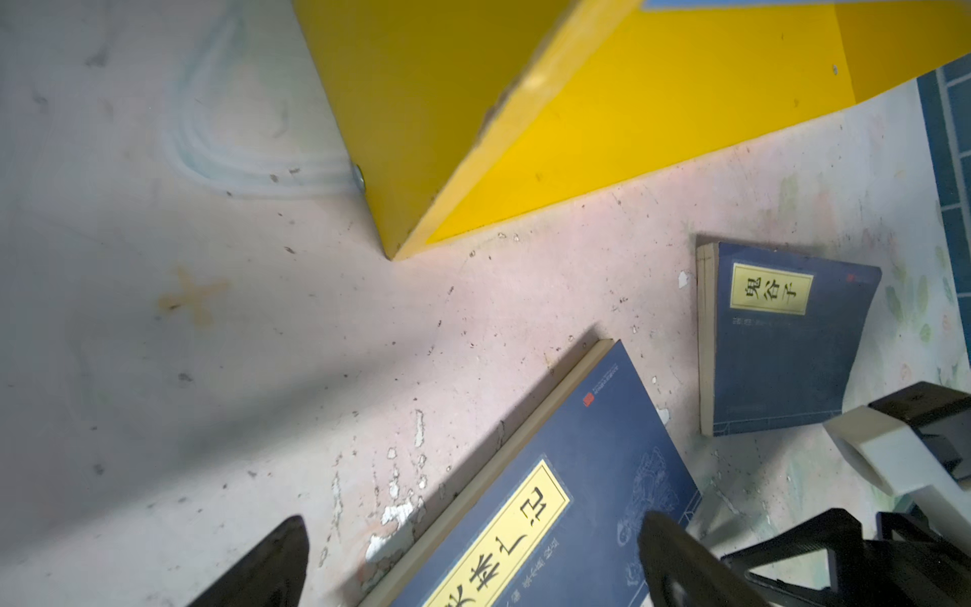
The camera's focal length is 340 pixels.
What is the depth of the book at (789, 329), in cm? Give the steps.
Physical span: about 13.0 cm
Edge pixels: (788, 252), (792, 425)
Span in pixels = sqrt((792 - 788)^2 + (425 - 252)^2) = 173 px
Depth = focal length * physical span / span in pixels = 340 * 13.0 / 173 = 25.5 cm
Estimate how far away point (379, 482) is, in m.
0.158
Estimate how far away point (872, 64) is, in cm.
33.0
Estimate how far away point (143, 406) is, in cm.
12.7
